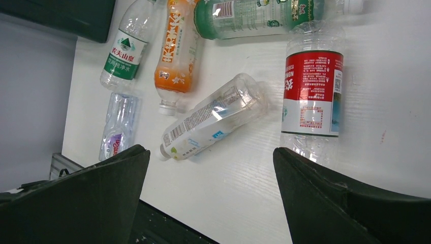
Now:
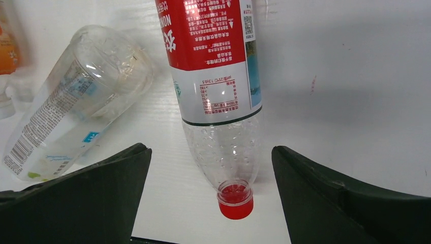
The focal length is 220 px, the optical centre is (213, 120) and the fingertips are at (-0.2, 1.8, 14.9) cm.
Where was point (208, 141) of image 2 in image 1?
[297, 145]
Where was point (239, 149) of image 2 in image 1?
[316, 156]
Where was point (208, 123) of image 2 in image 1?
[300, 132]
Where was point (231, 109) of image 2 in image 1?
[316, 126]
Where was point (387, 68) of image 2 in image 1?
out of view
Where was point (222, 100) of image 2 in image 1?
[312, 120]
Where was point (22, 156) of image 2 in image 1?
[176, 135]
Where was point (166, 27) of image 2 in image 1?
[289, 77]
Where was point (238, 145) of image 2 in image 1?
[316, 153]
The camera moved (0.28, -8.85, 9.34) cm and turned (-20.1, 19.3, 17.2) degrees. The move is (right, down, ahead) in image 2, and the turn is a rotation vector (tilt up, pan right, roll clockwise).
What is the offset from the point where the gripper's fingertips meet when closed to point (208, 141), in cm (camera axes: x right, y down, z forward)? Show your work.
Match in image 1: (297, 145)
Lens distortion: small
Corrected for the turn = (297, 145) rotated by (20.1, -19.3, -17.2) degrees = (213, 54)
Disparity in y = 54 - 141 = -87 px
Pixels from centre = 54 - 120 = -66 px
Depth = (focal length × move down - pixels from centre × move ahead) / disparity = (220 × (-8.85) - (-66) × 9.34) / (-87) = (-1947 - (-616.44)) / (-87) = -1330.56 / (-87) = 15.3 cm
Right of the camera = (x - centre x) × depth / focal length = (208 - 213) × 15.3 / 220 = -0.3 cm
Down from the camera = (y - centre y) × depth / focal length = (141 - 120) × 15.3 / 220 = 1.5 cm
From the fingertips = (right, down, depth) - fingertips = (-0.3, 1.5, 15.3) - (-0.2, 1.8, 14.9) = (-0.1, -0.3, 0.4) cm
Is that point where the fingertips would close? maybe
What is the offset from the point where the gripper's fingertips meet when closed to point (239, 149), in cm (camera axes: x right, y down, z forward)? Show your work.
Match in image 1: (316, 156)
Lens distortion: small
Corrected for the turn = (316, 156) rotated by (20.1, -19.3, -17.2) degrees = (231, 59)
Disparity in y = 59 - 149 = -90 px
Pixels from centre = 59 - 120 = -61 px
Depth = (focal length × move down - pixels from centre × move ahead) / disparity = (220 × (-8.85) - (-61) × 9.34) / (-90) = (-1947 - (-569.74)) / (-90) = -1377.26 / (-90) = 15.3 cm
Right of the camera = (x - centre x) × depth / focal length = (239 - 213) × 15.3 / 220 = 1.8 cm
Down from the camera = (y - centre y) × depth / focal length = (149 - 120) × 15.3 / 220 = 2.0 cm
From the fingertips = (right, down, depth) - fingertips = (1.8, 2.0, 15.3) - (-0.2, 1.8, 14.9) = (2.0, 0.2, 0.4) cm
Is that point where the fingertips would close? maybe
